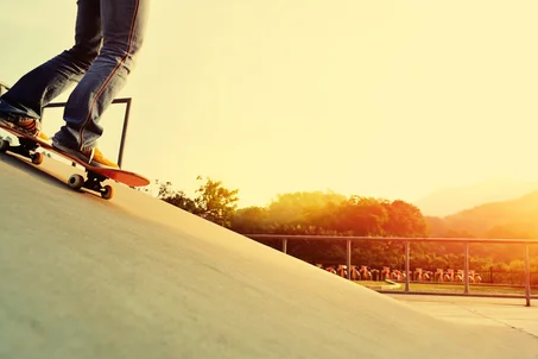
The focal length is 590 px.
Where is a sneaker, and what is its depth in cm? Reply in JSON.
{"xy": [87, 156], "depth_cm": 244.7}
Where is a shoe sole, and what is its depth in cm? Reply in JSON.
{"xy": [12, 125], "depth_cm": 250.8}
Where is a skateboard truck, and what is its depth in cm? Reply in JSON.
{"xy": [21, 149], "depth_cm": 260.1}
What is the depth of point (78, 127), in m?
2.368
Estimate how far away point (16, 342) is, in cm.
113.3
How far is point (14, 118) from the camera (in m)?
2.514
